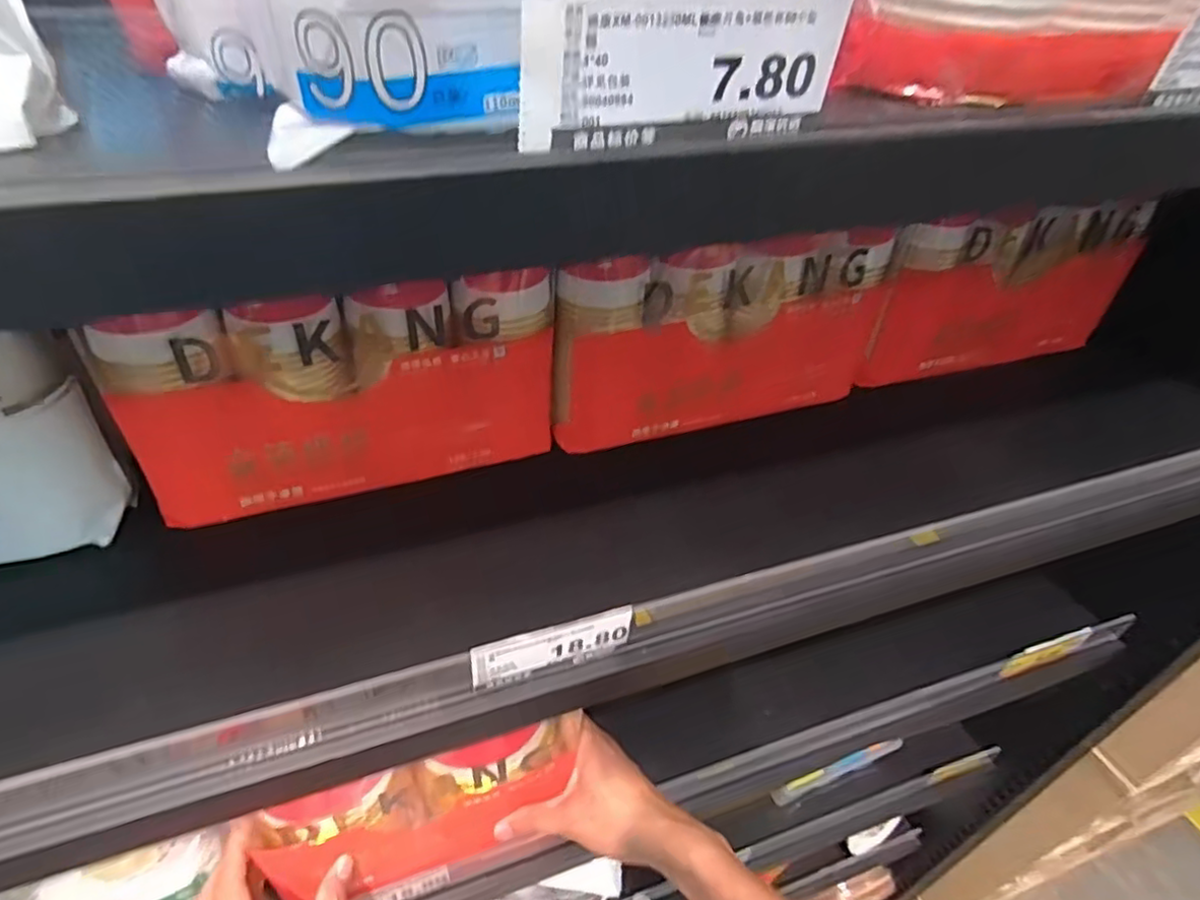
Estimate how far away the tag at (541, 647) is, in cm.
35.8
